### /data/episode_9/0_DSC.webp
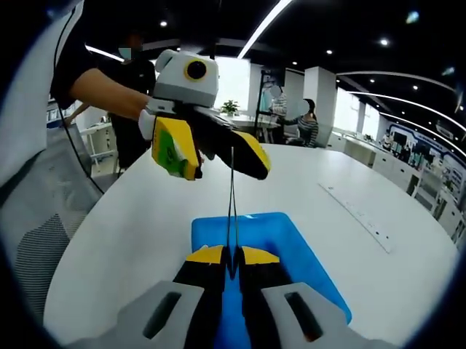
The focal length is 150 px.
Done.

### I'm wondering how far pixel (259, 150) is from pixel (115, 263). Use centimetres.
22.6 cm.

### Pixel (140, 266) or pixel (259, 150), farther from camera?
Pixel (140, 266).

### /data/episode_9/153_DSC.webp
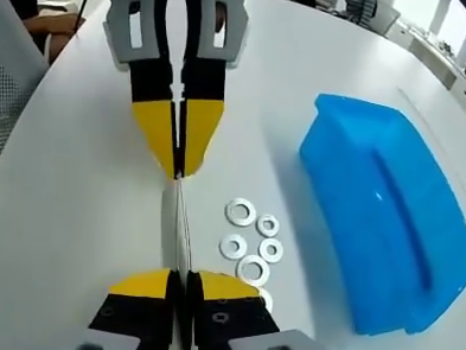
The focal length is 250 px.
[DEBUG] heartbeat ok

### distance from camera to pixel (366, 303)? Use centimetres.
12.1 cm.

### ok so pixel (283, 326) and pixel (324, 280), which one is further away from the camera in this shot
Pixel (324, 280).

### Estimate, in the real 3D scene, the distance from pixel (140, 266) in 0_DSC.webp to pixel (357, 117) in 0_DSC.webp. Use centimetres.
651.3 cm.

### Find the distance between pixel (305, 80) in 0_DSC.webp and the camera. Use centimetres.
350.5 cm.

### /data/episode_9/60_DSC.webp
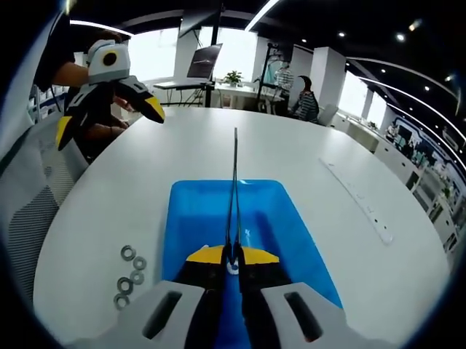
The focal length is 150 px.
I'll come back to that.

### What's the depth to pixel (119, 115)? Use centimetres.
241.8 cm.

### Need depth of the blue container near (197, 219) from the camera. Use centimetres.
17.4 cm.

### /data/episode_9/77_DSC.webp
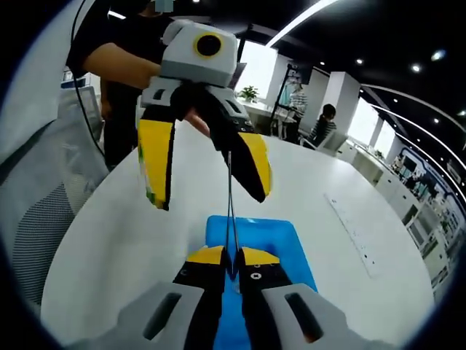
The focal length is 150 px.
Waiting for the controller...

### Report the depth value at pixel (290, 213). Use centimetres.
30.8 cm.

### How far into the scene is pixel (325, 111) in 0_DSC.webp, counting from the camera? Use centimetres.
342.6 cm.

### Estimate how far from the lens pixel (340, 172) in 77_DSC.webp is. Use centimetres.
65.1 cm.

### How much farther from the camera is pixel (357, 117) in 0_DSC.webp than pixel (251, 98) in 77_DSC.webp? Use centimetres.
112.4 cm.

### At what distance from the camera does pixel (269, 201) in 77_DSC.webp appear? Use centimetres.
32.4 cm.

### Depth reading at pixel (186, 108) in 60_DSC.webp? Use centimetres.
64.4 cm.

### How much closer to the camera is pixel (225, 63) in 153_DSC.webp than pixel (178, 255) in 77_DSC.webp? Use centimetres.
5.6 cm.

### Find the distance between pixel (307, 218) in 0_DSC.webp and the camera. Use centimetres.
26.5 cm.

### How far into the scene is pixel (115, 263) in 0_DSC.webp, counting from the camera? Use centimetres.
13.5 cm.

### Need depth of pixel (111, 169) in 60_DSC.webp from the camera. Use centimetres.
22.9 cm.

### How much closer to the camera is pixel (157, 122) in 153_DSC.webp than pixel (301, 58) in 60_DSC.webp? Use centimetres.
311.1 cm.

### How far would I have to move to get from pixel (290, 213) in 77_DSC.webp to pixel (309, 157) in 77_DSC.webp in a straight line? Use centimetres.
47.0 cm.

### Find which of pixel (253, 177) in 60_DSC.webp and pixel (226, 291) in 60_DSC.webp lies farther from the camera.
Pixel (253, 177) in 60_DSC.webp.

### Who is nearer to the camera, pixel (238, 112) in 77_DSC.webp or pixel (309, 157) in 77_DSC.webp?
Pixel (238, 112) in 77_DSC.webp.

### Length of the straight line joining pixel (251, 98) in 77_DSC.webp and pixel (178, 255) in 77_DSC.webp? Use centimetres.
325.8 cm.

